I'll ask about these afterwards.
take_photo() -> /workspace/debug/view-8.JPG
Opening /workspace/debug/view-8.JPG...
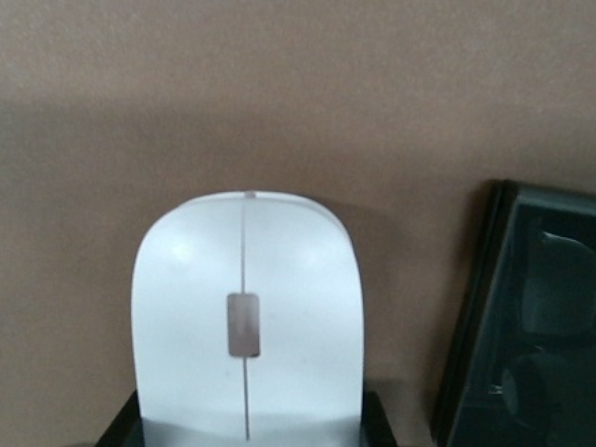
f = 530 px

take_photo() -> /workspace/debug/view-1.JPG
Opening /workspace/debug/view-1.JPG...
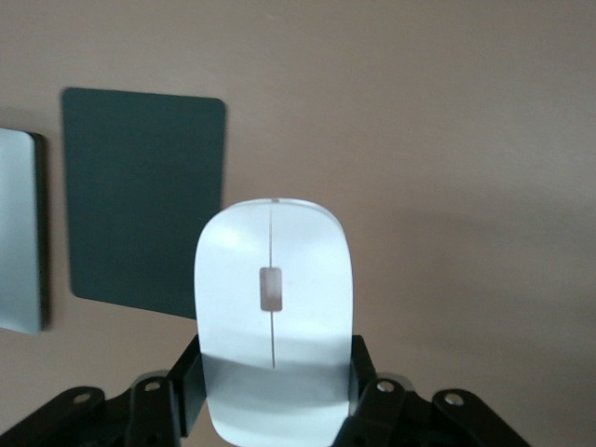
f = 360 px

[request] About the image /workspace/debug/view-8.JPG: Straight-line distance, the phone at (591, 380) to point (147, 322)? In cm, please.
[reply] 11.6 cm
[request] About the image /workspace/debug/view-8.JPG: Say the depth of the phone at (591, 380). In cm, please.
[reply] 13.9 cm
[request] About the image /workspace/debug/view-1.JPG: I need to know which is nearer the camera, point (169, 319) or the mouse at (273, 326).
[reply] The mouse at (273, 326)
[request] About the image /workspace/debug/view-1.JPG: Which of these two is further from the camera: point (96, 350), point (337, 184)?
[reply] Point (96, 350)
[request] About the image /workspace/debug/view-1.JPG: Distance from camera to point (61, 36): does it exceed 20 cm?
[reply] Yes
